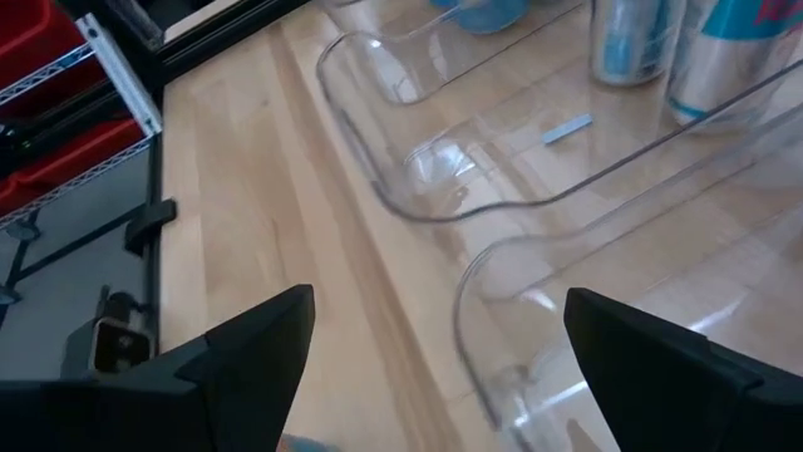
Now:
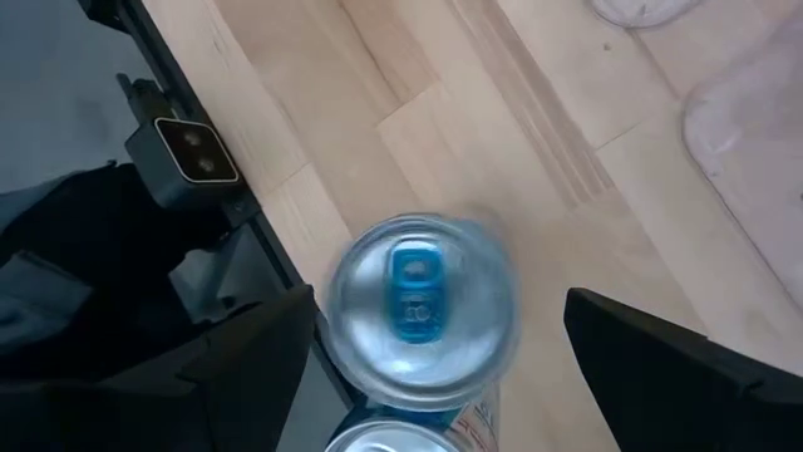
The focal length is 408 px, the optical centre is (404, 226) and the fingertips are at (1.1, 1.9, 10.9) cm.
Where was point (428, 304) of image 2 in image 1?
out of view
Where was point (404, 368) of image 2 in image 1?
out of view
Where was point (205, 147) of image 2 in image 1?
[130, 349]
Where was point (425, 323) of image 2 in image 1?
out of view
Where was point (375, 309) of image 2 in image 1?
out of view
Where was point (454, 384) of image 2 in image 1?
out of view
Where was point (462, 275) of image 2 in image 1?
out of view
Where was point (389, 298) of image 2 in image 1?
out of view
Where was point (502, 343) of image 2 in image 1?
out of view
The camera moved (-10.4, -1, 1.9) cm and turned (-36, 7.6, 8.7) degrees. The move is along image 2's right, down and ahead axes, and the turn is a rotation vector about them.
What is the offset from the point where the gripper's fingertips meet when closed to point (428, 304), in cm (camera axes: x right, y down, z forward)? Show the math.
In image 1: out of view, so can't triangulate
Estimated depth ≈ 12.1 cm
Right of the camera = (x - centre x) · depth / focal length = (428 - 404) · 12.1 / 408 = 0.7 cm
Down from the camera = (y - centre y) · depth / focal length = (304 - 226) · 12.1 / 408 = 2.3 cm
Offset = (right, down, depth) - fingertips = (0.7, 2.3, 12.1) - (1.1, 1.9, 10.9) = (-0.4, 0.4, 1.2) cm
Is that point where the fingertips would close? maybe
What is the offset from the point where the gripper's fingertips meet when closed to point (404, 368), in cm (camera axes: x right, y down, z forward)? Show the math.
In image 1: out of view, so can't triangulate
Estimated depth ≈ 12.4 cm
Right of the camera = (x - centre x) · depth / focal length = (404 - 404) · 12.4 / 408 = 0.0 cm
Down from the camera = (y - centre y) · depth / focal length = (368 - 226) · 12.4 / 408 = 4.3 cm
Offset = (right, down, depth) - fingertips = (0.0, 4.3, 12.4) - (1.1, 1.9, 10.9) = (-1.1, 2.4, 1.5) cm
Is that point where the fingertips would close? no
